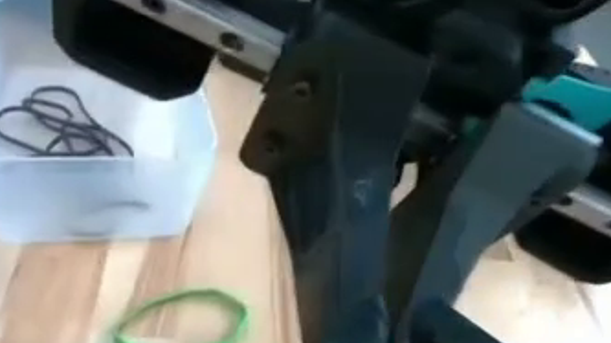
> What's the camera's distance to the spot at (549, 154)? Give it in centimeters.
The depth is 13 centimeters.
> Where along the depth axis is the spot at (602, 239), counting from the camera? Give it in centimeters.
18 centimeters or so.
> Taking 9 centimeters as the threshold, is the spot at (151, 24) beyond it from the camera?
yes
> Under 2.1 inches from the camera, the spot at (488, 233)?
no
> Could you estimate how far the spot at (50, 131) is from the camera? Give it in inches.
16 inches from the camera.
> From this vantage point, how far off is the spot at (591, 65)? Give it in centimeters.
About 63 centimeters.
